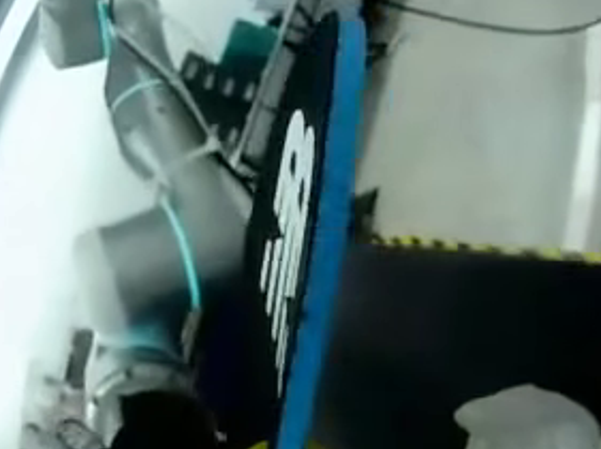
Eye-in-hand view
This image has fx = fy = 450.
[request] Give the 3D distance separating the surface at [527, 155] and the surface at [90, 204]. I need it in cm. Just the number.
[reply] 259
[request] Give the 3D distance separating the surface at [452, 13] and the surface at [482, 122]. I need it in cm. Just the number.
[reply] 88
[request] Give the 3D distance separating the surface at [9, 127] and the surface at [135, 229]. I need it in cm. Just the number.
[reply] 307
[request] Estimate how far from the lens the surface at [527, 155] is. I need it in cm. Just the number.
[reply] 145
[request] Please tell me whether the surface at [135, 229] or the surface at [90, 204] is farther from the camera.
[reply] surface at [90, 204]
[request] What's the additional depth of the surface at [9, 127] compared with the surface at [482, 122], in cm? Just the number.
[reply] 91
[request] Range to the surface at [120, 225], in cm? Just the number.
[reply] 37
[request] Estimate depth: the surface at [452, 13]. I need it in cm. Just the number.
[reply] 222
